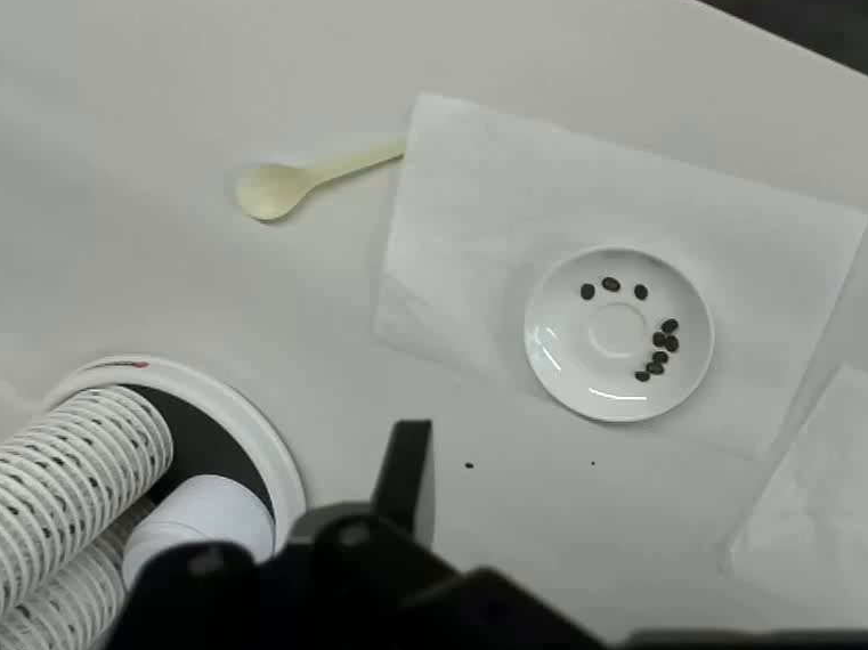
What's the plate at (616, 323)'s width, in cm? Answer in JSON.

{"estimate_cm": 12.0}

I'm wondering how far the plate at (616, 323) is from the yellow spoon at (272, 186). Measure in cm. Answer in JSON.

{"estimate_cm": 24.7}

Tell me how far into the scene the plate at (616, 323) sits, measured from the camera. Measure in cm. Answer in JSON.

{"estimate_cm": 53.6}

